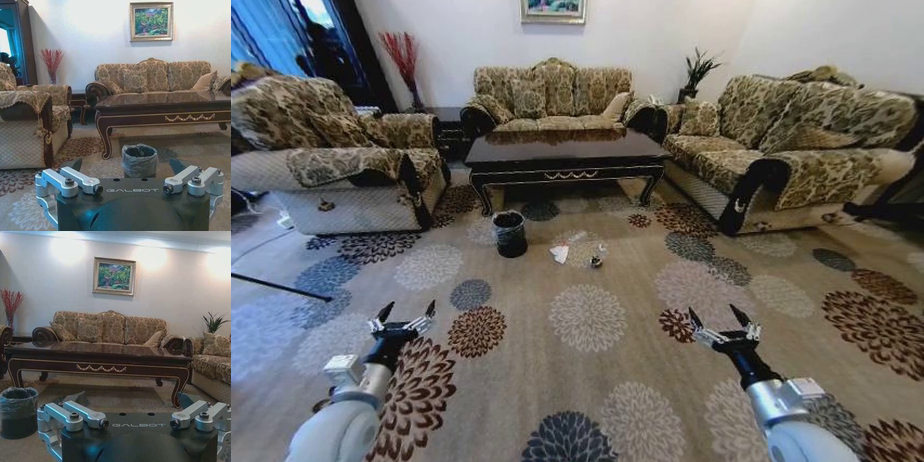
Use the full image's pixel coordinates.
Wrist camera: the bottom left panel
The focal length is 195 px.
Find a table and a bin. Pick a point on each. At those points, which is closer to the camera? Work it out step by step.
Table: pixel (100, 350), depth ≈ 189.7 cm
Bin: pixel (18, 411), depth ≈ 121.5 cm
Depths: 121.5 < 189.7
Answer: bin
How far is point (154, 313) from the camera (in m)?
3.843
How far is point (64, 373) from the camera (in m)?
2.640
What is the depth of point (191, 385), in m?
2.693
